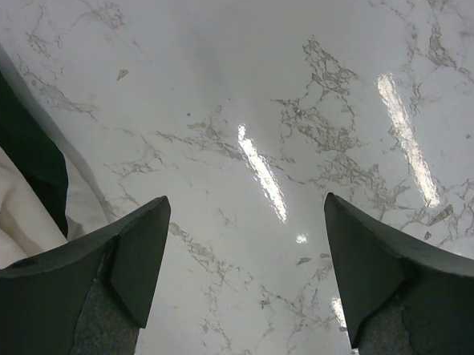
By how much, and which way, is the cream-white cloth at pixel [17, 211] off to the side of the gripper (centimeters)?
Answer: Left 17.3 centimeters.
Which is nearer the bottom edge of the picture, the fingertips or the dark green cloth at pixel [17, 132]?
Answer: The fingertips.
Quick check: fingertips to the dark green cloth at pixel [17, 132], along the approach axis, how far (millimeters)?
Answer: About 92 millimeters.
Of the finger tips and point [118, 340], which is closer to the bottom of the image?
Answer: Point [118, 340].
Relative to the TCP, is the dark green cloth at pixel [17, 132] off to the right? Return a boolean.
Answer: False
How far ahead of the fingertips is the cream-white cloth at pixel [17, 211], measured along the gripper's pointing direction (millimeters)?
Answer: About 42 millimeters.
